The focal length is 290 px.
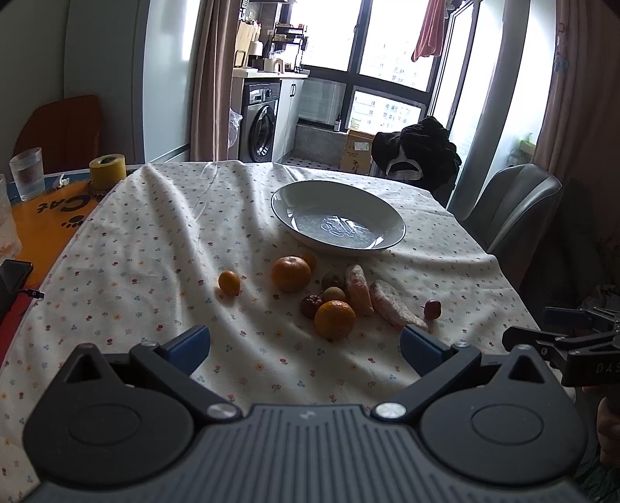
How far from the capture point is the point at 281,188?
451mm

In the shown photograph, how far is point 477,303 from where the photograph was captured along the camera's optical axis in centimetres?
36.5

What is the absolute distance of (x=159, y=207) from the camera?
0.424 m

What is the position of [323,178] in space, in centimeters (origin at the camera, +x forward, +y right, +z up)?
(62.0, 3.9, 17.6)

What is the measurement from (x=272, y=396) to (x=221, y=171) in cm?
48.6

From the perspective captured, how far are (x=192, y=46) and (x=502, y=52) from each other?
1419mm

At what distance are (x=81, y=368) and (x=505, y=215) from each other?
139.7cm

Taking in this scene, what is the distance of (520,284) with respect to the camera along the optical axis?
117.0cm

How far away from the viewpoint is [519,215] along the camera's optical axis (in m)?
0.827

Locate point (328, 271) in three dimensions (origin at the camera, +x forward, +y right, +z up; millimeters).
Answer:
(338, 27, -16)

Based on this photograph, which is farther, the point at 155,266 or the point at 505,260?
the point at 505,260

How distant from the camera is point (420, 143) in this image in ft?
3.980

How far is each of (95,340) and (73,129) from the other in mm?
1021

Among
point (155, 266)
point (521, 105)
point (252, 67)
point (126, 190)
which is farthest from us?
point (252, 67)

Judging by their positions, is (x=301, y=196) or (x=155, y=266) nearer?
(x=155, y=266)

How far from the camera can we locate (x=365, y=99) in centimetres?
258.1

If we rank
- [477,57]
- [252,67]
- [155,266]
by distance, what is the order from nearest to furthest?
[155,266] < [477,57] < [252,67]

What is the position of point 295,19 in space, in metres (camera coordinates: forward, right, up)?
(2.197, -0.102, 2.441)

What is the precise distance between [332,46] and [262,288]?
297.2 centimetres

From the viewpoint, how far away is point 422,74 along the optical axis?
2.238m

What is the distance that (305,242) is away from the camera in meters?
0.371

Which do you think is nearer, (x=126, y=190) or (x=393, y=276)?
(x=393, y=276)

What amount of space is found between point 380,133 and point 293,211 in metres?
1.076
